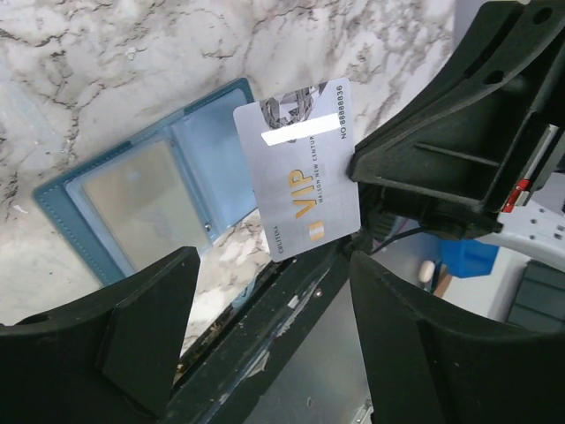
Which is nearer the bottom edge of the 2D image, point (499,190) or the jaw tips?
the jaw tips

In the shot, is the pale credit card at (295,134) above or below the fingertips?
above

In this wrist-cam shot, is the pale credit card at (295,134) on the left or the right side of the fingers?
right

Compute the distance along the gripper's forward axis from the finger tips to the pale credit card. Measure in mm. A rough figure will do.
46

